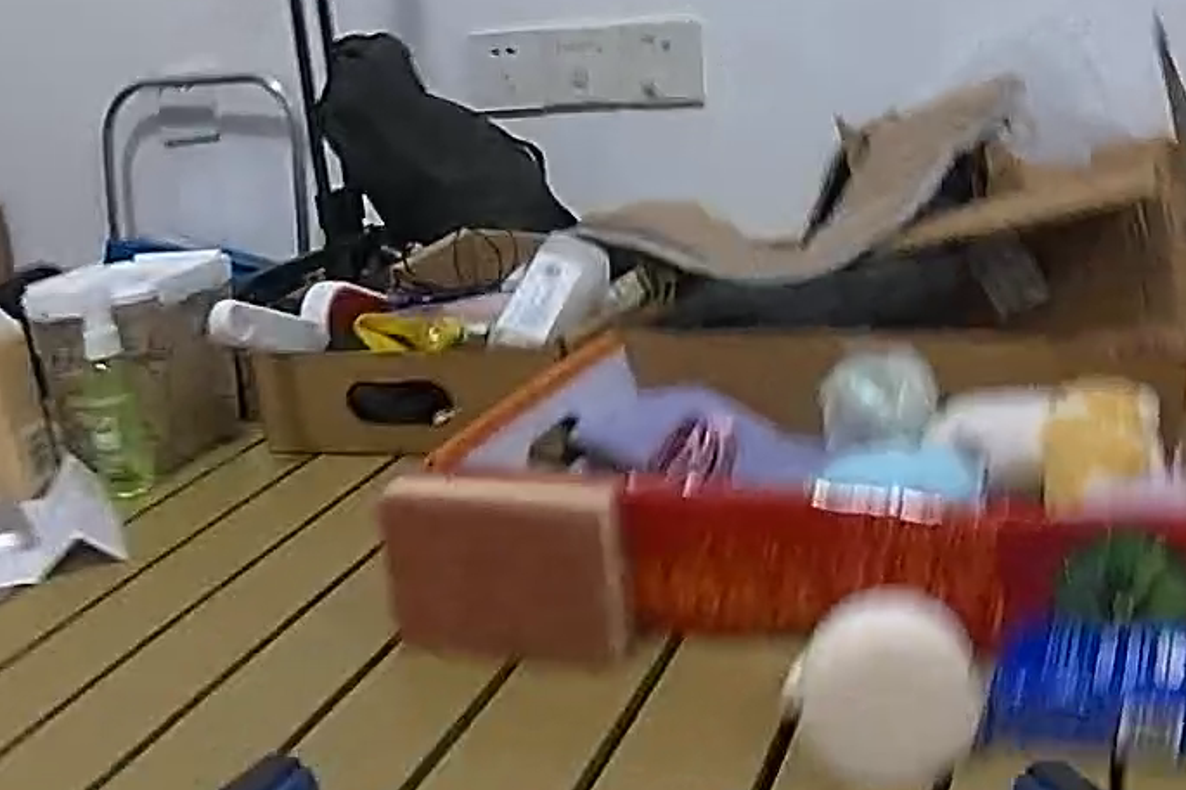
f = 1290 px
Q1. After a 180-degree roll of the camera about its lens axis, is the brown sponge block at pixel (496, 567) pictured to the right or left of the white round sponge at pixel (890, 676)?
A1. right

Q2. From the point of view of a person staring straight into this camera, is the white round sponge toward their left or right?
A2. left

